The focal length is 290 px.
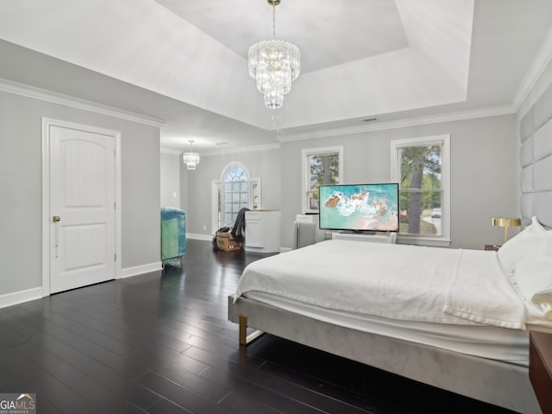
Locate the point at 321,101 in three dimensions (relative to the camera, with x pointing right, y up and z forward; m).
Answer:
(0.77, 1.76, 4.75)

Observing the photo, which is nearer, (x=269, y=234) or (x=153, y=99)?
(x=153, y=99)

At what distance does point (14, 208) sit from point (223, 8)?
3.21 m

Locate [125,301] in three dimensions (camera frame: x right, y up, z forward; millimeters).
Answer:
(-1731, -1087, 3360)

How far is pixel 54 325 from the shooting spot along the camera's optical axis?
2707 millimetres

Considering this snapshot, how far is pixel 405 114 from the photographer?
4.39 meters

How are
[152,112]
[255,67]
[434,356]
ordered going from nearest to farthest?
1. [434,356]
2. [255,67]
3. [152,112]

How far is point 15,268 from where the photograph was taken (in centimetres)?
334

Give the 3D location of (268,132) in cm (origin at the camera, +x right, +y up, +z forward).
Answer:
(-15, 152, 585)

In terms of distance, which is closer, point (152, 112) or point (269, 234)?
point (152, 112)

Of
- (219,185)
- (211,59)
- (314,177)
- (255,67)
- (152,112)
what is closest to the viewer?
(255,67)

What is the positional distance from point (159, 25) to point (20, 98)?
6.12ft

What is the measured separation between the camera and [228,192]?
26.8 ft

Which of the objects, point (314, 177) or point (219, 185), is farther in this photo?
point (219, 185)

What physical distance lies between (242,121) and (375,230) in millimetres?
2916

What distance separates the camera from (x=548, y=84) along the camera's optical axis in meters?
2.42

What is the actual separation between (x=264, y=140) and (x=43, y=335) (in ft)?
17.3

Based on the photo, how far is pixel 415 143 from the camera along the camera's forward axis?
15.2 feet

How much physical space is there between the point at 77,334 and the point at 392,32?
14.5 ft

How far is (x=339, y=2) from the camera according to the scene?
2.75 metres

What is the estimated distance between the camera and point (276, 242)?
632cm

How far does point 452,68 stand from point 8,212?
17.4ft

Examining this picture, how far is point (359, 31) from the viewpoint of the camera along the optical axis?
3254 millimetres
